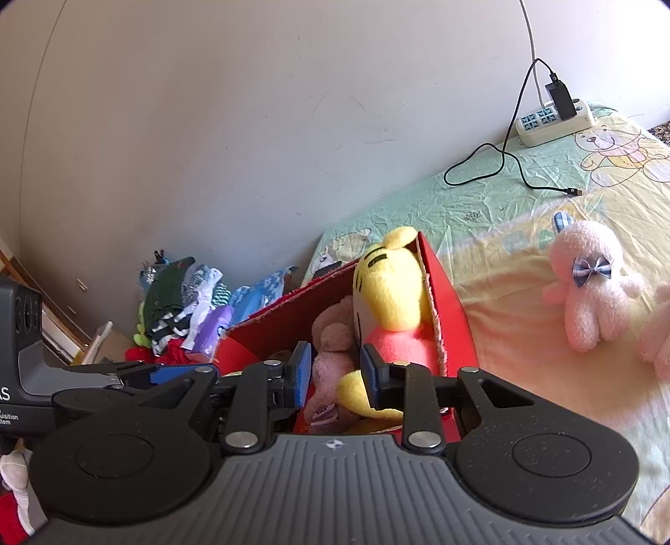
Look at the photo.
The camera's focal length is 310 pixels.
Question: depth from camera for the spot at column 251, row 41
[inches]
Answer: The camera is 20.7 in from the spot at column 251, row 41.

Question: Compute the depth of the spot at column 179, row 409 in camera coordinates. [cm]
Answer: Its depth is about 6.3 cm.

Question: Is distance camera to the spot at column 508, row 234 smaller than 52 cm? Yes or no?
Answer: yes

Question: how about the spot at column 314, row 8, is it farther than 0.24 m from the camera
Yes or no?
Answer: yes

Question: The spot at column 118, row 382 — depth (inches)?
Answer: 5.7 in from the camera.

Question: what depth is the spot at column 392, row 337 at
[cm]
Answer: The spot at column 392, row 337 sits about 21.0 cm away.

